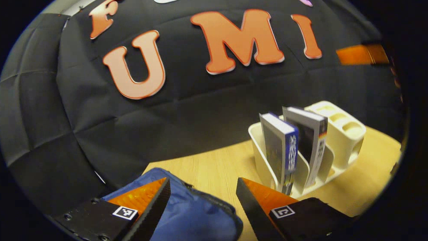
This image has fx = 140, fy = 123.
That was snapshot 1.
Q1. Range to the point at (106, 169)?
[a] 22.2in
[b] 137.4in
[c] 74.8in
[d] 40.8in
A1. a

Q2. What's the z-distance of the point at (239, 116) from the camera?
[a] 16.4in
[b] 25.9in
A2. b

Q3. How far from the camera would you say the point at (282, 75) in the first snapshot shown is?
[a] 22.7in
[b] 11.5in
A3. a

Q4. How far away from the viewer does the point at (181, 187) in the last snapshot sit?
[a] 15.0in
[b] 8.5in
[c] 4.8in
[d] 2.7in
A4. a

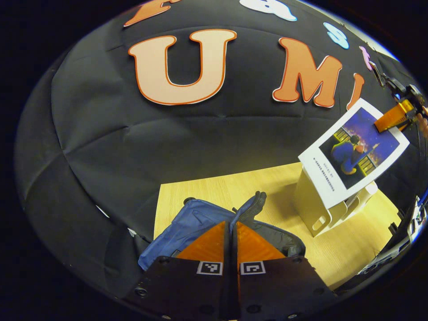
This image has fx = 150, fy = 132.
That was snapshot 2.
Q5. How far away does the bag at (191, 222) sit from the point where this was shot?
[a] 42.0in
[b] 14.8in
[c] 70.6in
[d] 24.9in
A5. b

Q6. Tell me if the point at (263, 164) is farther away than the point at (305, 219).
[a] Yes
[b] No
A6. a

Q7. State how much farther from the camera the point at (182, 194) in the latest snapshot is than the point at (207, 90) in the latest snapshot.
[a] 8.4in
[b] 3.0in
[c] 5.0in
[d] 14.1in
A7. a

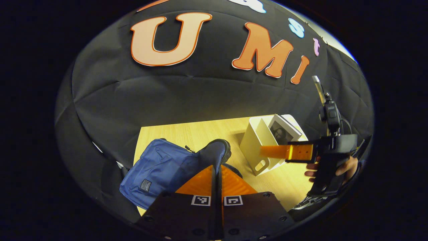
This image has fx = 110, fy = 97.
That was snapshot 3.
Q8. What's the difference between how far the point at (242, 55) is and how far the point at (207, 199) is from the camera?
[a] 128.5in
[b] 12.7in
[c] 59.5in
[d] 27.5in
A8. b

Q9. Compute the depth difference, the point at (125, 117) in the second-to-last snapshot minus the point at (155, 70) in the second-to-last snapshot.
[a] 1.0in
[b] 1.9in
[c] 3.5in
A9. c

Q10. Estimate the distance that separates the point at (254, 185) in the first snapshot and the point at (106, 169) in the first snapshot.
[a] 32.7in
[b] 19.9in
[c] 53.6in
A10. a

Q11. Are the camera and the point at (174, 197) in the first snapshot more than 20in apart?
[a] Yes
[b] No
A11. b

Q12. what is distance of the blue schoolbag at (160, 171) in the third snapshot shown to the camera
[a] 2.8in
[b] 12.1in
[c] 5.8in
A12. b

